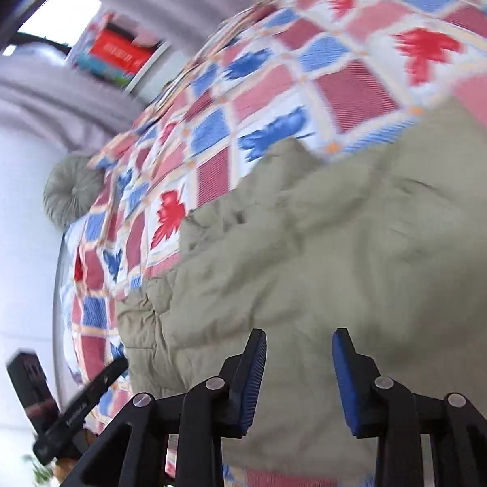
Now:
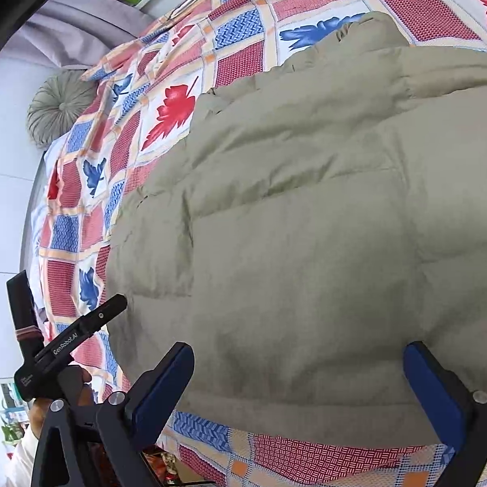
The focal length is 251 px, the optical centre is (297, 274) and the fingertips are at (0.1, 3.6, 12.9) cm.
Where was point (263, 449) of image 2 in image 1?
[252, 477]
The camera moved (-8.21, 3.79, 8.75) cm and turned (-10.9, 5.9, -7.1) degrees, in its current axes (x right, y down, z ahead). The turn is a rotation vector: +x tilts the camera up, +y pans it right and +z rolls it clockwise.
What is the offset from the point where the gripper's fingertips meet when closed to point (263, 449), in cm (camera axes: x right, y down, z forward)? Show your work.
In image 1: (252, 477)
Lens distortion: too large to triangulate
Estimated depth ≈ 18.8 cm
Right of the camera ≈ -3.1 cm
Down from the camera ≈ 16.1 cm
Offset = (right, down, depth) − fingertips = (-3.1, 16.1, 18.8) − (0.1, 3.6, 12.9) = (-3.2, 12.5, 5.9) cm
Between the fingers? no
